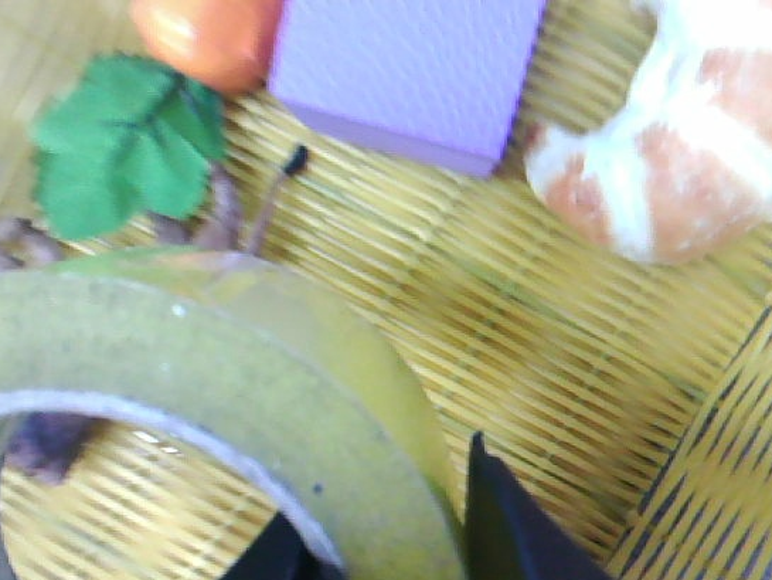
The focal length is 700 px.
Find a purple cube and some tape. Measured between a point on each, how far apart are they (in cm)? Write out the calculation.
Purple cube: at (414, 78), depth ≈ 17.6 cm
Tape: at (218, 350), depth ≈ 8.9 cm
Difference in the image plane ≈ 7.1 cm
Depth difference = 17.6 - 8.9 = 8.7 cm
Total distance = sqrt(difference in the image plane^2 + depth difference^2) = sqrt(7.1^2 + 8.7^2) = 11.2 cm
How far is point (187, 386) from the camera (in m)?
0.090
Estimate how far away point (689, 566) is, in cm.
21.4
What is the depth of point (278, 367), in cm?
9.0
